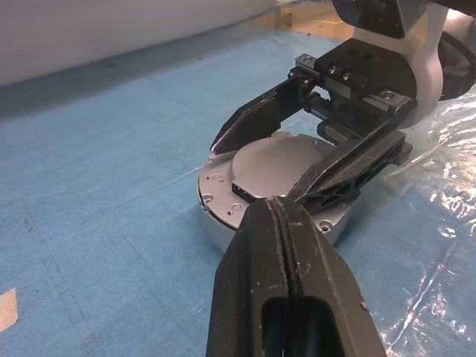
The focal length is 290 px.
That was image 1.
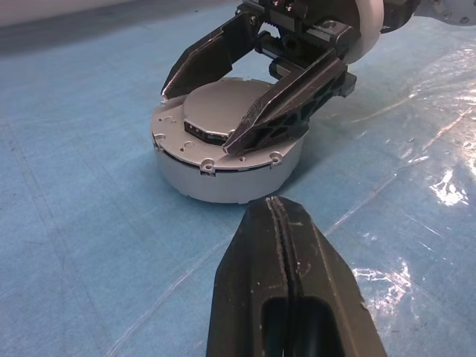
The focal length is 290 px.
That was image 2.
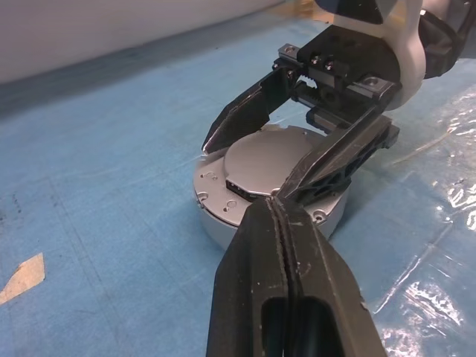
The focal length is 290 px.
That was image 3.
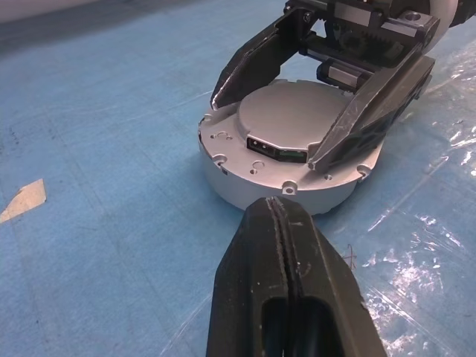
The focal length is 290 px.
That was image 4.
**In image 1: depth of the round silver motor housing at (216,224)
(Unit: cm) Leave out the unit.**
15.2

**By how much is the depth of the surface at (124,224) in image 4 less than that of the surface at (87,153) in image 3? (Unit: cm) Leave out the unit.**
12.2

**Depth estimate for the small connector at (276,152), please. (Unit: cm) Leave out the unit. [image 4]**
13.1

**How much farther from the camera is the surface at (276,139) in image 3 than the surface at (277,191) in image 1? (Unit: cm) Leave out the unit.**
3.2

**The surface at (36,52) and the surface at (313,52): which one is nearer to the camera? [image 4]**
surface at (313,52)

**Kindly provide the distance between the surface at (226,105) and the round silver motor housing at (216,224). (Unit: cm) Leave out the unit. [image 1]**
21.8

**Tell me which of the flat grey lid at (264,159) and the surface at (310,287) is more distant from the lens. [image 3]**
flat grey lid at (264,159)

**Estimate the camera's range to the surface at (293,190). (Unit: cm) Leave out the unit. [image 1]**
13.5

